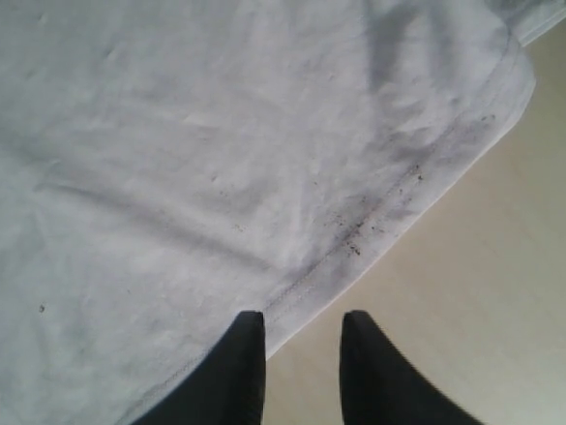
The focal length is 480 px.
Question: In the photo, does the white T-shirt seen at (x=187, y=146) appear to the left of the hand? (Y/N)
Answer: Y

Question: Quick check: fingertips to the white T-shirt seen at (x=187, y=146), along the approach axis, how far?
Answer: 0.13 m

Question: in gripper frame, up/down to the white T-shirt seen at (x=187, y=146)?
Answer: up 0.02 m

